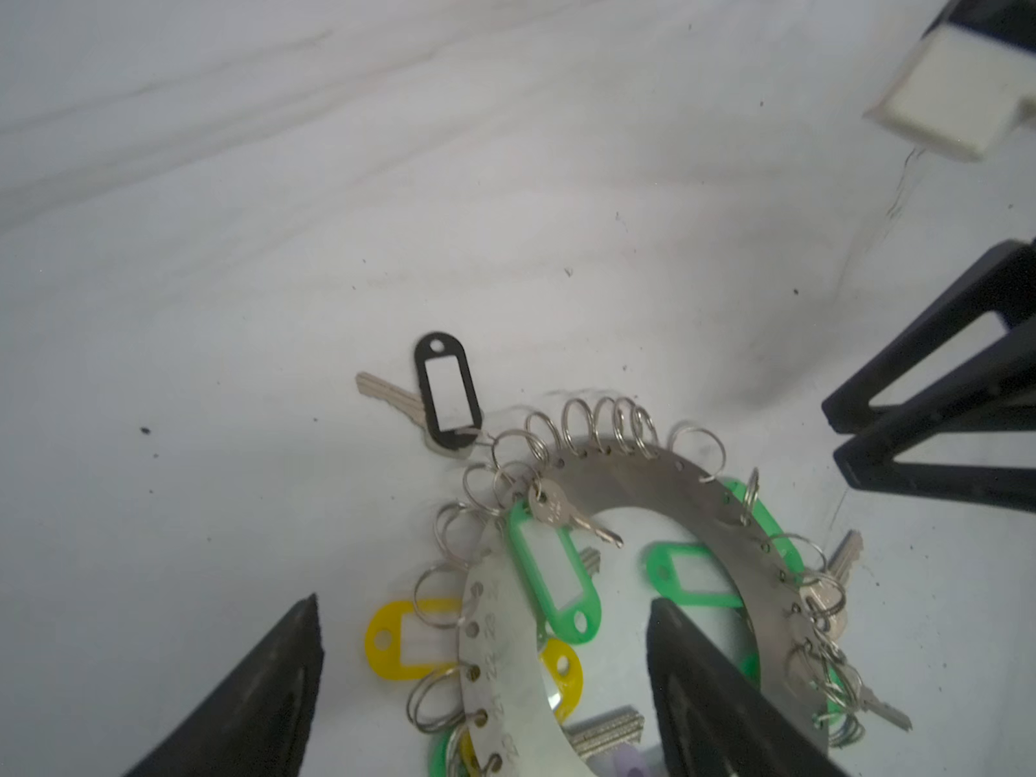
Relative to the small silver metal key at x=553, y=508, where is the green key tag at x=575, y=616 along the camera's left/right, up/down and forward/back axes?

Right by 6 millimeters, down by 33 millimeters, back by 14 millimeters.

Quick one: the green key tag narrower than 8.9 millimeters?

Nope.

